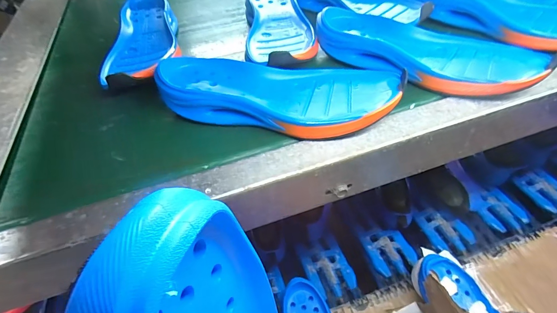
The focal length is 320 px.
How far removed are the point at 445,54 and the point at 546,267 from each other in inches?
18.79

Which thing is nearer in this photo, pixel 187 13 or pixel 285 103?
pixel 285 103

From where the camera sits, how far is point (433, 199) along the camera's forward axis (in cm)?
72.1

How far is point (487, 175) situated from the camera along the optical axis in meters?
0.750

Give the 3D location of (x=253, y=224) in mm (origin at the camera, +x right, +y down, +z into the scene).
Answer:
(-28, 74, 345)

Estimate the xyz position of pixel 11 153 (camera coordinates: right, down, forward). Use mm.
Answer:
(-299, -4, 353)

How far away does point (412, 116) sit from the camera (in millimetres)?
348

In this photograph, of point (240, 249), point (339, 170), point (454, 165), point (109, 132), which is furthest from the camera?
point (454, 165)

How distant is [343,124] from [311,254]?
0.432m

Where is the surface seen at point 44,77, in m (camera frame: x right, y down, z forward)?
(-0.340, -0.115, 0.458)

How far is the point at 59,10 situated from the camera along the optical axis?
0.621 m

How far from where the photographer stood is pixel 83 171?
333 millimetres

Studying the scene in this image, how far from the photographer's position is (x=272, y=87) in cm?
37.5

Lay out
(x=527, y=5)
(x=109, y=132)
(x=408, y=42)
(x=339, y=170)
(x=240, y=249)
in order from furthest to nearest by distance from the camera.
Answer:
(x=527, y=5), (x=408, y=42), (x=109, y=132), (x=339, y=170), (x=240, y=249)

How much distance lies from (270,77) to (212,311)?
0.976 feet

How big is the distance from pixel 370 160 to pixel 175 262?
0.278m

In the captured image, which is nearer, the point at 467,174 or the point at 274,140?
the point at 274,140

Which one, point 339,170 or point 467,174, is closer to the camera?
point 339,170

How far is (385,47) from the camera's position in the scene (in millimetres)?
393

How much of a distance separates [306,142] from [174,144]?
5.81 inches

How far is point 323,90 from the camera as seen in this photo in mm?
369

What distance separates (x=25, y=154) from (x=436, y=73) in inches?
18.96

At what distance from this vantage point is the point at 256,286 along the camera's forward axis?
0.168 m
